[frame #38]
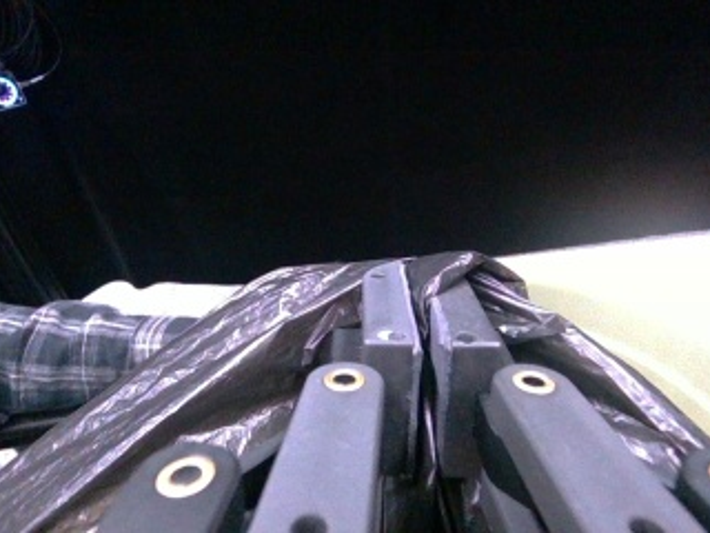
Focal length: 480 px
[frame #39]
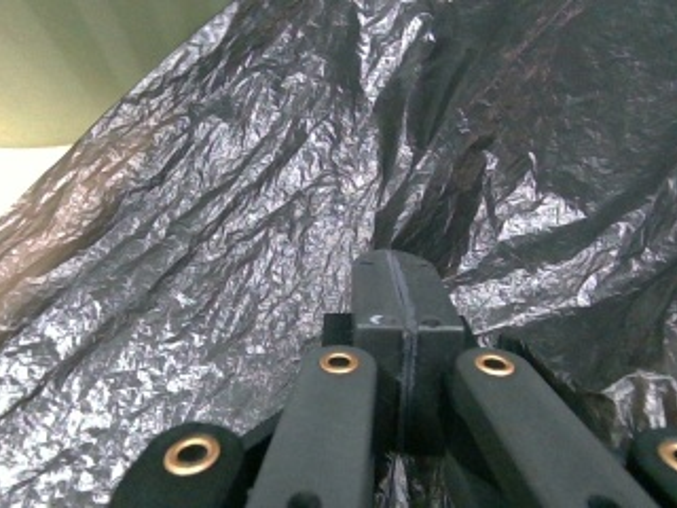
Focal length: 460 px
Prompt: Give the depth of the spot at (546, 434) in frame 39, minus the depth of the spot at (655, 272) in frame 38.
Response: -49.4 cm

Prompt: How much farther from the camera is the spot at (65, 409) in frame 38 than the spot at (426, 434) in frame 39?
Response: 36.3 cm

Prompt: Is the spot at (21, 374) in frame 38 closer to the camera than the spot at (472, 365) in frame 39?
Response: no

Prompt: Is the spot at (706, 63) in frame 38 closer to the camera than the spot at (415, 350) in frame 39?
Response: no

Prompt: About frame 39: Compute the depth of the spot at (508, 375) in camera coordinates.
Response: 7.1 cm

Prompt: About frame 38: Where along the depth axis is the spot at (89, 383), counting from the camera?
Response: 43.8 cm

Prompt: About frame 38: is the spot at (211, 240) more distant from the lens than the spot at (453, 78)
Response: yes

